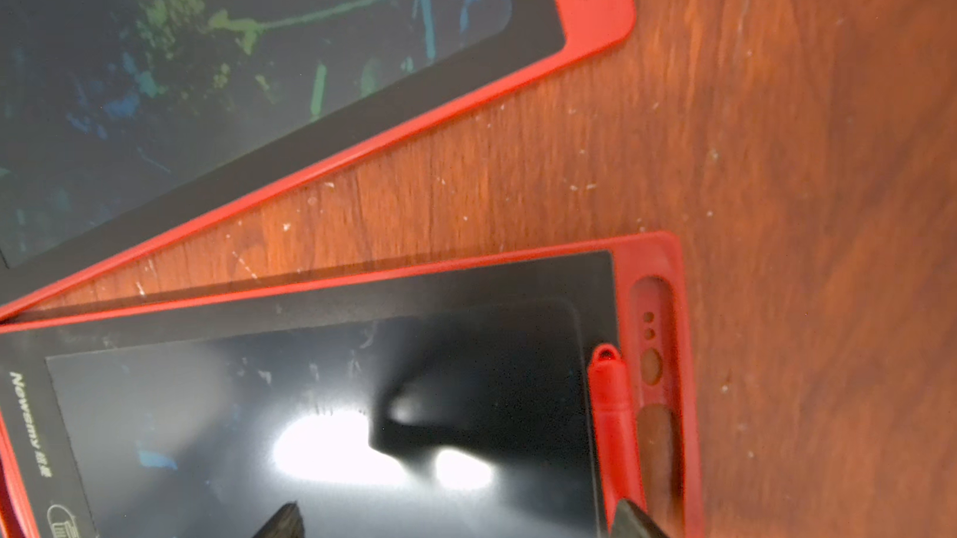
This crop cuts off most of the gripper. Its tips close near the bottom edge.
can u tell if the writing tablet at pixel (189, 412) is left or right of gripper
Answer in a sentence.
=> Relative to the gripper, the writing tablet at pixel (189, 412) is on the left.
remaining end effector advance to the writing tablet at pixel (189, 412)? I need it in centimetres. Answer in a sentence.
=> Along the tool axis, the writing tablet at pixel (189, 412) sits beyond the tool tip by 3.3 cm.
